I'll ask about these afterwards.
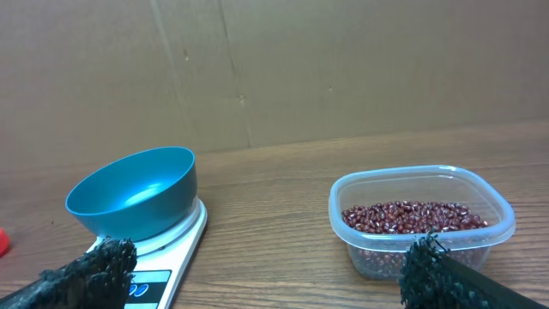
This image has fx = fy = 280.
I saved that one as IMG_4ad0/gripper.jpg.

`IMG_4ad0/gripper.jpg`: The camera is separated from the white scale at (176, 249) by 34.8 cm.
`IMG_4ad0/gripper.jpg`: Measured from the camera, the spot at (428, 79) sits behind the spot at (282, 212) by 12.5 cm.
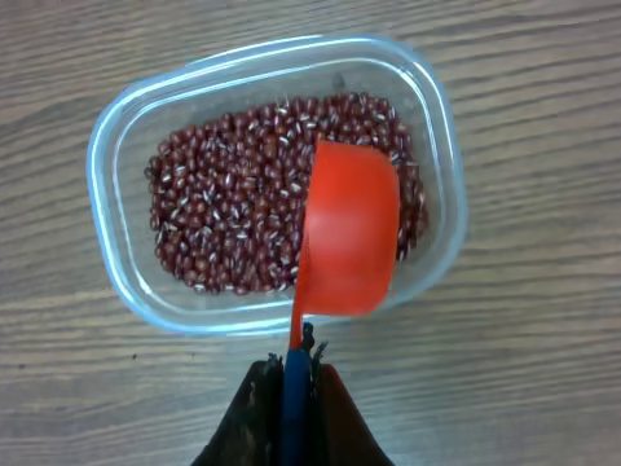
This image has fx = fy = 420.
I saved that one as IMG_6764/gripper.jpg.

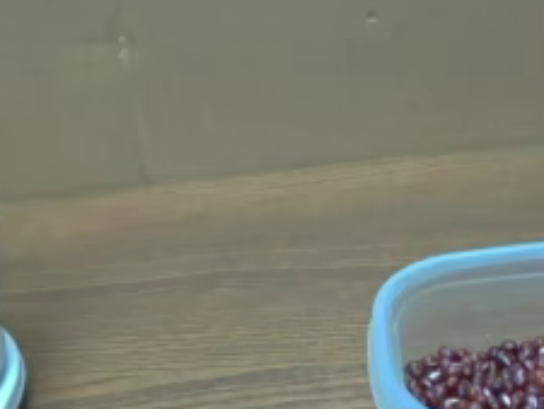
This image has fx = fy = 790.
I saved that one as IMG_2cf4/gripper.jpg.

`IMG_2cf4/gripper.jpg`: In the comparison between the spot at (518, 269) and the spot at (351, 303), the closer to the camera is the spot at (518, 269).
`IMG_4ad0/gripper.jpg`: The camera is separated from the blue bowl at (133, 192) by 44.1 cm.
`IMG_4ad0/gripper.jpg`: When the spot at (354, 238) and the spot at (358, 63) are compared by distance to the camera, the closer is the spot at (354, 238).
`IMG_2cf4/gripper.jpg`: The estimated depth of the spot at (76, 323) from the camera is 47.4 cm.
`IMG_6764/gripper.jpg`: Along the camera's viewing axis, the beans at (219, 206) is 20.7 cm out.
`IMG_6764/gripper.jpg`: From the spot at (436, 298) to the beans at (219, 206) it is 13.5 cm.
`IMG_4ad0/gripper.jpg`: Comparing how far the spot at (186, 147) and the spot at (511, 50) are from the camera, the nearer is the spot at (511, 50).
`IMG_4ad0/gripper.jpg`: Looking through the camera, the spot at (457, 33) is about 49.9 cm away.
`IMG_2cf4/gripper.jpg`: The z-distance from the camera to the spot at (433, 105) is 60.6 cm.
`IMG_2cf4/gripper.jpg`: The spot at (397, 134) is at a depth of 61.7 cm.
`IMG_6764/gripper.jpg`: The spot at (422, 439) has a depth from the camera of 25.2 cm.
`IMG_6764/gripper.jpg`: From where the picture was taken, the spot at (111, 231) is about 18.2 cm away.
